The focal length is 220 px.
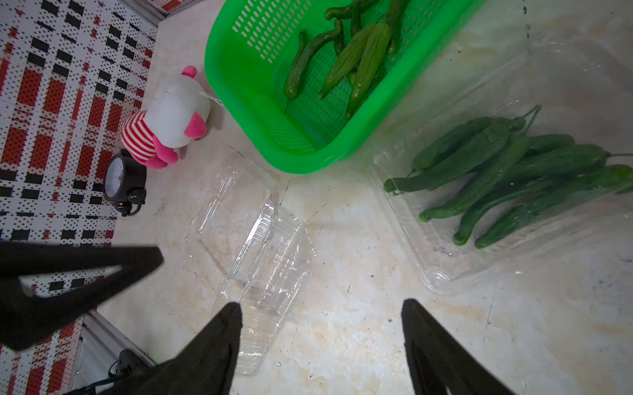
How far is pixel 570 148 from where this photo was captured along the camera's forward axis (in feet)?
0.553

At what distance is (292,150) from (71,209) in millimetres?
623

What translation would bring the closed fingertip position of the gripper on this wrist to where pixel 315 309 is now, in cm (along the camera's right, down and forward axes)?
(-0.3, 8.5, 18.5)

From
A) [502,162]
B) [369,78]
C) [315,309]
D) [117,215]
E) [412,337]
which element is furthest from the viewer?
[117,215]

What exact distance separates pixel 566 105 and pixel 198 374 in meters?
0.320

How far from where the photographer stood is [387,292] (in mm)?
245

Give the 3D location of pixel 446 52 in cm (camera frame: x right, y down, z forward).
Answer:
(14.8, -15.3, 25.4)

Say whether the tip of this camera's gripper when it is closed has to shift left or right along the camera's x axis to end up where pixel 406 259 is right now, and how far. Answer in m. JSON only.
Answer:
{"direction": "right", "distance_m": 0.096}

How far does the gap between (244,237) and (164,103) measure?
9.94 inches

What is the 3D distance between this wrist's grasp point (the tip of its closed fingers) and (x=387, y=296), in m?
0.177

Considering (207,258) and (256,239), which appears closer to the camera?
(256,239)

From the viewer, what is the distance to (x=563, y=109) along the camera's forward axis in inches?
7.93

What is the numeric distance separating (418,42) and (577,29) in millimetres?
168

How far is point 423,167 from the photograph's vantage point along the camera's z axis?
222 mm

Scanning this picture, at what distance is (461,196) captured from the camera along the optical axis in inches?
8.12

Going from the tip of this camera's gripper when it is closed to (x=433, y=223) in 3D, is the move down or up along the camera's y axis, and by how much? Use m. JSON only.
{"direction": "up", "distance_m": 0.022}

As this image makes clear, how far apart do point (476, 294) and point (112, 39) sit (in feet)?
2.884

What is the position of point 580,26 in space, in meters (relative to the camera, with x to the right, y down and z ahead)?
(0.243, -0.145, 0.204)

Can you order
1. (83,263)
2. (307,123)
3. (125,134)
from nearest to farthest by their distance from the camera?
(83,263), (307,123), (125,134)

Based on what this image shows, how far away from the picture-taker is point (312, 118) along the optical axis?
32.0cm

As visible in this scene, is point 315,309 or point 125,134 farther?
point 125,134

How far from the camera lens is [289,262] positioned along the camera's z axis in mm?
307

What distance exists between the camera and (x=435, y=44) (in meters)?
0.173

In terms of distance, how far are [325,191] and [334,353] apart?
18.3 cm

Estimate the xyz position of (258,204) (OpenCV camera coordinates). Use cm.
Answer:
(-9.1, 1.4, 34.7)

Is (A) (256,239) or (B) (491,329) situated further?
(A) (256,239)

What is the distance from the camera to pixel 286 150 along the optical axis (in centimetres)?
23.1
